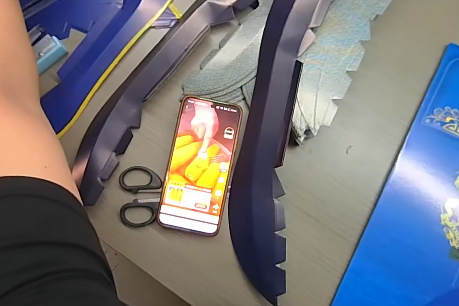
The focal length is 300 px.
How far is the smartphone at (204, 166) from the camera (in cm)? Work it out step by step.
Edge pixels: (212, 100), (185, 232)
Actual size across the view ≈ 16.4 cm
Size in pixels = sqrt((212 - 185)^2 + (232 - 100)^2) = 135 px
Distance from the camera = focal length * actual size / size in pixels = 300 * 16.4 / 135 = 36.4 cm
